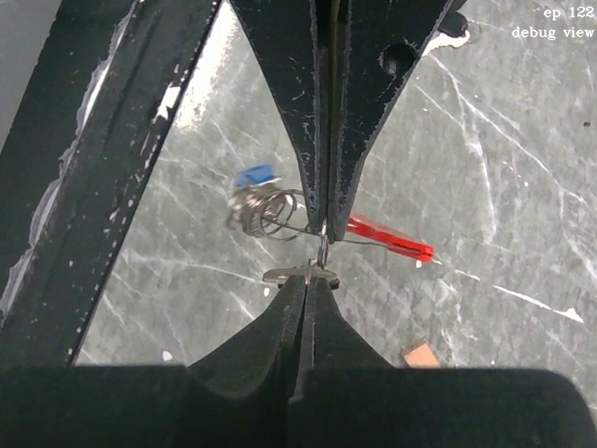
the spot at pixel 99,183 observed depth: 16.5 in.
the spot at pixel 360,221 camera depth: 17.0 in.
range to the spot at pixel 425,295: 17.2 in.
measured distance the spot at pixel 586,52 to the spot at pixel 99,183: 18.3 in.
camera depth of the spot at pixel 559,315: 17.4 in.
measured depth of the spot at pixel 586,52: 17.0 in.
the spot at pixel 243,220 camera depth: 16.8 in.
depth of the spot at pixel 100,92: 16.3 in.
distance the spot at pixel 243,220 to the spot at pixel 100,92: 6.4 in.
